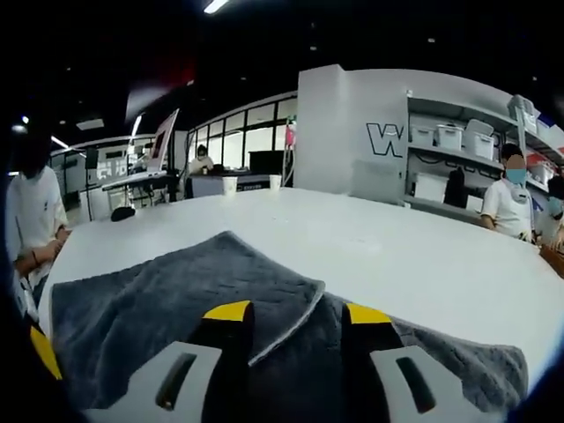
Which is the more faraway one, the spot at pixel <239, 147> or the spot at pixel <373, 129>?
The spot at pixel <239, 147>
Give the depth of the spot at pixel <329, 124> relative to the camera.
8 feet
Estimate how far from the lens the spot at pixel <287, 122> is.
11 feet
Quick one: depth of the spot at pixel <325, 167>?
8 feet
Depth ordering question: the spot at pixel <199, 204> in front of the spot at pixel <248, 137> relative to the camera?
Yes
